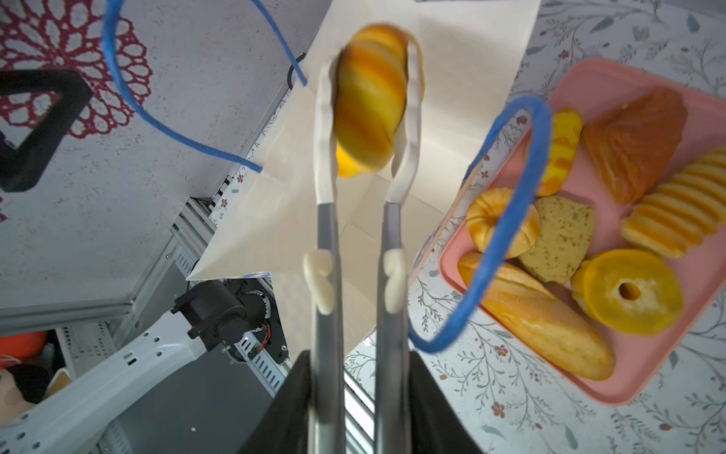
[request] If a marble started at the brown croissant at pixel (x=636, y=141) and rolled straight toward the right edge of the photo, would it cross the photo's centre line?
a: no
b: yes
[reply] a: no
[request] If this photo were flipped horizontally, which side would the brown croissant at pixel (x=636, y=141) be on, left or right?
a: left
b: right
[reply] a: left
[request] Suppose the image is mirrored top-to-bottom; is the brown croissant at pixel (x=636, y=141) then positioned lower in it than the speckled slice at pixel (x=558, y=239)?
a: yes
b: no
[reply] a: yes
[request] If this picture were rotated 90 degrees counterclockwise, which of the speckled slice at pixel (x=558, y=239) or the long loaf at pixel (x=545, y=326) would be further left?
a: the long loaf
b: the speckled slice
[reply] b: the speckled slice
